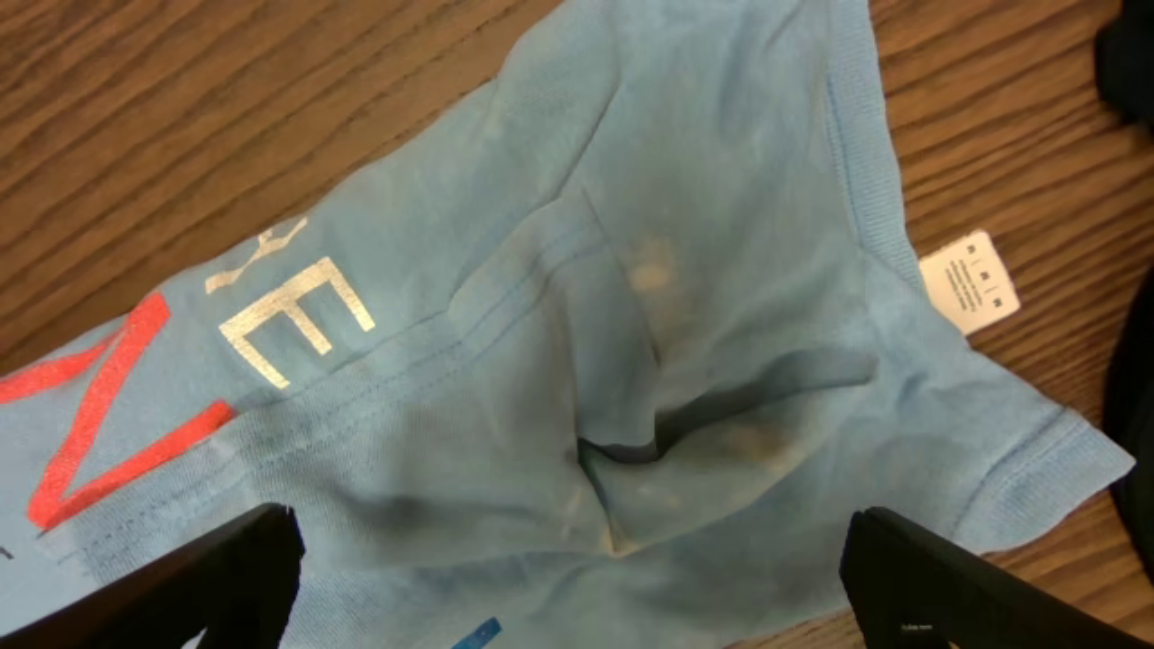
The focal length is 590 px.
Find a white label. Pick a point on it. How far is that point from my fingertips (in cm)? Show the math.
Where the fingertips would meet: at (570, 536), depth ≈ 9.5 cm
White label: at (963, 269), depth ≈ 17.0 cm
Forward = object depth − fingertip depth = 17.0 − 9.5 = 7.5 cm
Right of the fingertips ≈ 11.5 cm
Down from the fingertips ≈ -5.0 cm
Straight-line distance = √(forward² + right² + down²) = √(7.5² + 11.5² + (-5.0)²) = 14.6 cm
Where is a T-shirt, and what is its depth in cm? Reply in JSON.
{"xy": [583, 359], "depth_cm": 15.6}
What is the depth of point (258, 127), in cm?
17.1
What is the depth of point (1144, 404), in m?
0.165
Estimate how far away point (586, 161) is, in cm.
15.1
